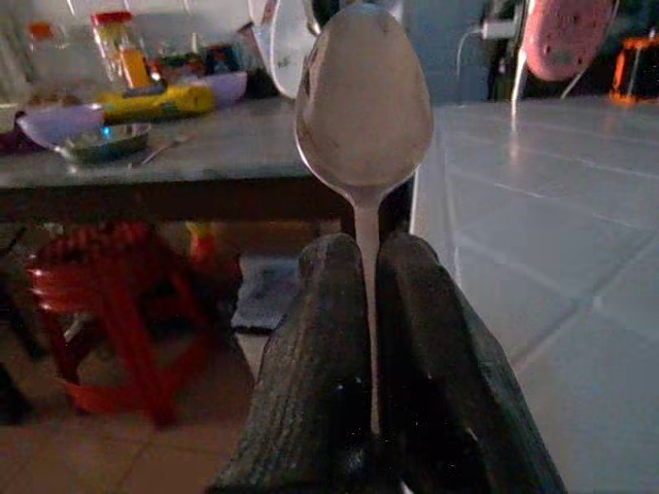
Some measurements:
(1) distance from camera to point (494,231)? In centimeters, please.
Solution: 28.8 centimeters
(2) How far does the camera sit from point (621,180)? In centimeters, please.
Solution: 34.7 centimeters
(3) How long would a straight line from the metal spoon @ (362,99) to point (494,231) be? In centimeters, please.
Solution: 20.2 centimeters
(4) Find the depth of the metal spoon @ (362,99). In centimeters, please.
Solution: 11.9 centimeters
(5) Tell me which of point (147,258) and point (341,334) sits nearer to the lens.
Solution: point (341,334)
